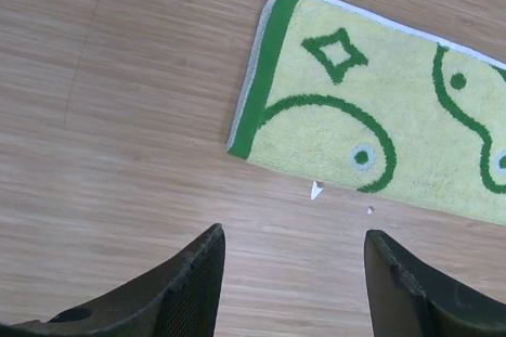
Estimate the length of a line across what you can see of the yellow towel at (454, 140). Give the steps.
True size ≈ 12.2 cm
Edge pixels: (437, 209), (477, 53)
Apparent size = √((477 - 437)² + (209 - 53)²) = 161 px
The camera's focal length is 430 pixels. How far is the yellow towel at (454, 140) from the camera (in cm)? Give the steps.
Distance from the camera = focal length · true size / apparent size = 430 · 12.2 / 161 = 32.6 cm
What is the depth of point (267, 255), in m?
0.320
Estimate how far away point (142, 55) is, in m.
0.276
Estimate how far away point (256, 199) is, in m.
0.311
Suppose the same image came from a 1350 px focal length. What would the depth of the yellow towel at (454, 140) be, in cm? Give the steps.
Distance from the camera = focal length · true size / apparent size = 1350 · 12.2 / 161 = 102.3 cm
